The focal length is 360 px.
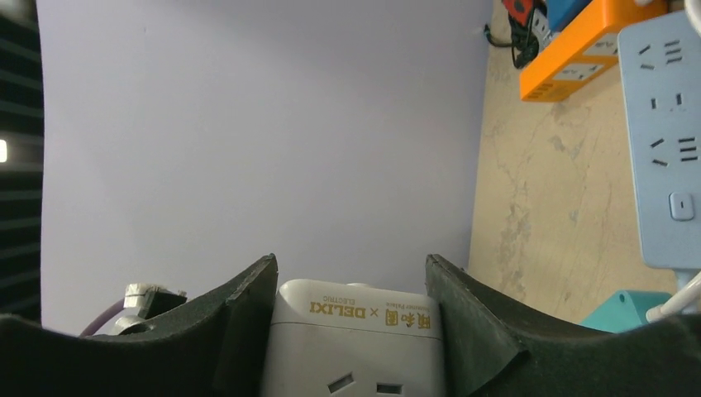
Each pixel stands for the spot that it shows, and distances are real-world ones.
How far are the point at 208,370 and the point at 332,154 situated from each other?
2.210 ft

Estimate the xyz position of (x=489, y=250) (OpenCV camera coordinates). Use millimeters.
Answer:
(228, 80, 615)

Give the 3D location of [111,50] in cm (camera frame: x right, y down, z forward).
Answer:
(-50.8, -31.5, 73.2)

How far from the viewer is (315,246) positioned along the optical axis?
2.493 ft

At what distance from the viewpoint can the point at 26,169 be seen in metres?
2.046

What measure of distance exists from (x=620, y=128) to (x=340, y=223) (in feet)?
1.716

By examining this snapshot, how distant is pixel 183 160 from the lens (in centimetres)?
74.9

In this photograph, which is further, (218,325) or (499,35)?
(499,35)

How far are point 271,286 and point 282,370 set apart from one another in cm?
3.9

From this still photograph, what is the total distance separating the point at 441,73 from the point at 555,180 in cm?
37.8

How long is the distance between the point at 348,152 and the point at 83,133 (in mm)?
565

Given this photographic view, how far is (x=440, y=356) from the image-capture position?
10.9 cm

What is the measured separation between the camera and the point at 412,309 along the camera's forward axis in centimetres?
11.3

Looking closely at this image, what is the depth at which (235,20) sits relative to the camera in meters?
0.716

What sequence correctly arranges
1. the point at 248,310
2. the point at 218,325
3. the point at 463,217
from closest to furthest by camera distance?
the point at 218,325, the point at 248,310, the point at 463,217

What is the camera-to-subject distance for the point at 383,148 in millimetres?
733

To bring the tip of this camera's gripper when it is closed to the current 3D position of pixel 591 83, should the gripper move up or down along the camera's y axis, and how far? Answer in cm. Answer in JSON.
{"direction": "up", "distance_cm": 14.9}

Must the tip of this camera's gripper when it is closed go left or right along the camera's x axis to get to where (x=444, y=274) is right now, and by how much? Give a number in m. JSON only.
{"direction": "right", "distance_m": 0.031}

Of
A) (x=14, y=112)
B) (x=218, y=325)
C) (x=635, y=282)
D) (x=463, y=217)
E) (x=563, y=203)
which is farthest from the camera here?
(x=14, y=112)

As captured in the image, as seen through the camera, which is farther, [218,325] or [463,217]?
[463,217]

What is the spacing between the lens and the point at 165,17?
2.365 ft

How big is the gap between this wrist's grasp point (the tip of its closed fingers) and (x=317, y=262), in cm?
62.9

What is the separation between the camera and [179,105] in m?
0.737

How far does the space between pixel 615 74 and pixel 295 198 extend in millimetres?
570

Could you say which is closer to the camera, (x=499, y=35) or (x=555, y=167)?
(x=555, y=167)

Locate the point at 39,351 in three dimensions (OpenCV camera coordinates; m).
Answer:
(-0.036, 0.017, 0.041)

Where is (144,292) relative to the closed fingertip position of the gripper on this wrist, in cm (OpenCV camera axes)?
(-12.5, 2.7, 6.4)
